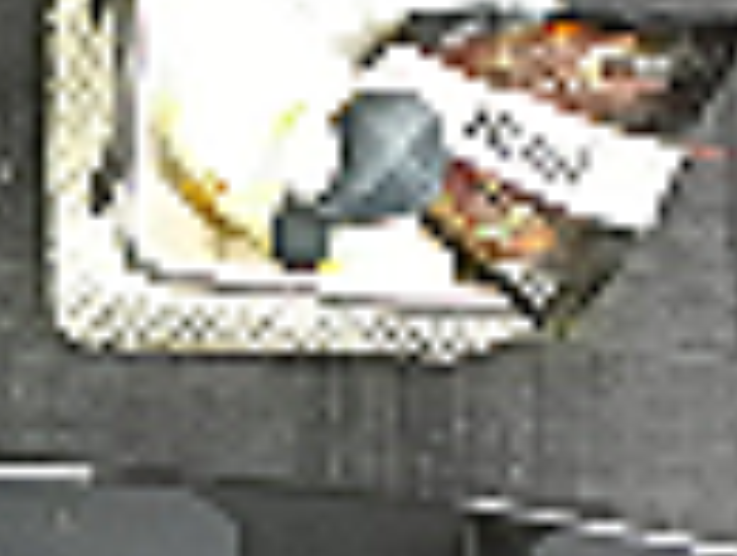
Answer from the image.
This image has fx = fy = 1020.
The distance separating the surface at (663, 459) and the surface at (447, 96) is roughly 47 centimeters.
The depth of the surface at (198, 232) exceeds that of the surface at (198, 312) by 12 centimeters.
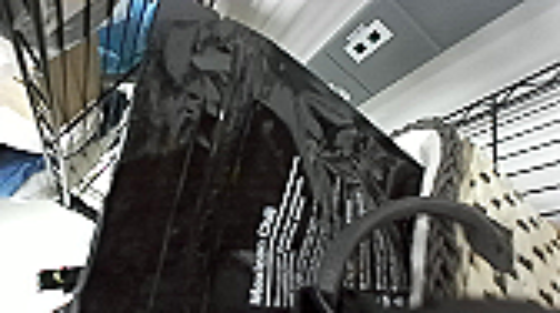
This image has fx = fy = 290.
The distance separating the surface at (521, 41) and the surface at (531, 48) is roughly 2 centimeters.
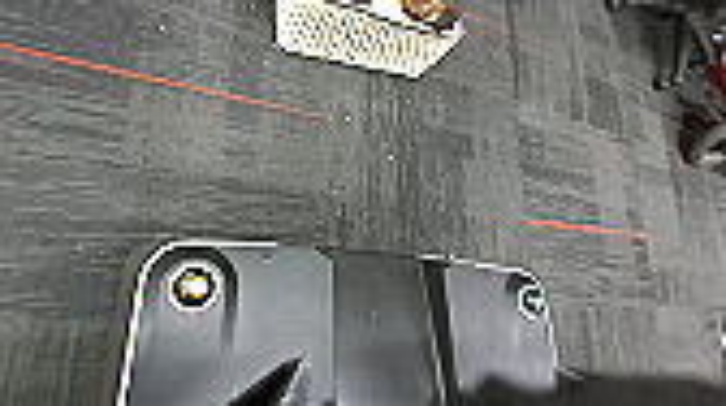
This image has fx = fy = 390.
The distance separating the basket at (360, 36) and the surface at (110, 84) is roughly 49 centimeters.
